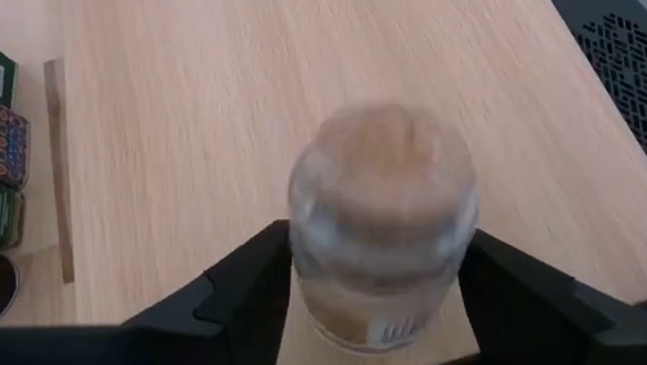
Q1. What's the depth of the point at <526, 49> in this frame?
A1. 15.3 cm

Q2. Distance, the point at <526, 49> to the point at <362, 137>?
A2. 10.8 cm

Q3. Estimate the true distance between the point at <612, 59> and the point at <181, 35>.
A3. 54.6 cm

Q4. How far away does the point at <362, 137> sit from the point where this was shot?
A4. 8.0 cm

Q5. Q: distance between the point at <628, 192> and the point at <581, 219>?
A5. 1.9 cm

Q6. Which is farther away in this picture, the point at <181, 35> or the point at <628, 192>?
A6. the point at <181, 35>

Q7. Can you tell how far the point at <612, 59> is from the camera?
A7. 50.4 cm

